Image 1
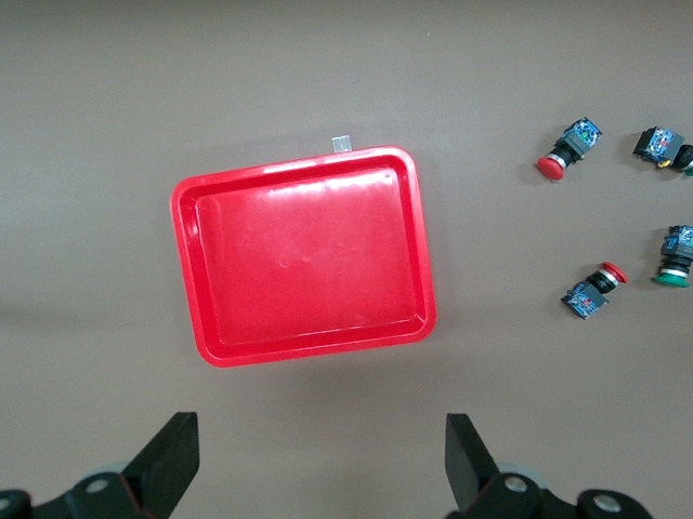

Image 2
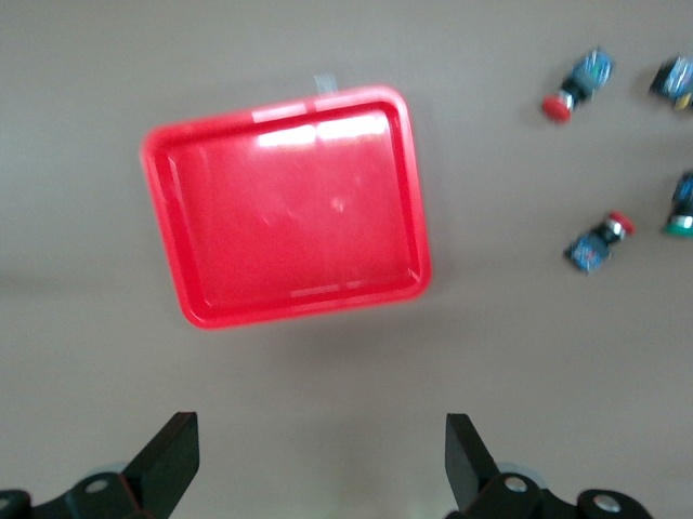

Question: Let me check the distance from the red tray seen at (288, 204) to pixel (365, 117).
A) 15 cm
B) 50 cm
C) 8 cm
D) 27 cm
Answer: A)

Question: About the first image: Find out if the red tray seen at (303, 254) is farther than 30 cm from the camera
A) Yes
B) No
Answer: A)

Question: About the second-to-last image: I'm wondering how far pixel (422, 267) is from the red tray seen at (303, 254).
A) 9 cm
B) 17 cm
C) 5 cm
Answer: B)

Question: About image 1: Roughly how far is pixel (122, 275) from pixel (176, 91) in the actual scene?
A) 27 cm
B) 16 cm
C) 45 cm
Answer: A)

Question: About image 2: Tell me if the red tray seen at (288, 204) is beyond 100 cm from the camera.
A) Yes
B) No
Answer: B)

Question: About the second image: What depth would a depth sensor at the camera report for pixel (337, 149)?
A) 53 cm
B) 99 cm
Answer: A)

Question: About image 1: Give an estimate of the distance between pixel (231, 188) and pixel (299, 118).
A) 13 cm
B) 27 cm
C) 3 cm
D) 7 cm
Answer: A)

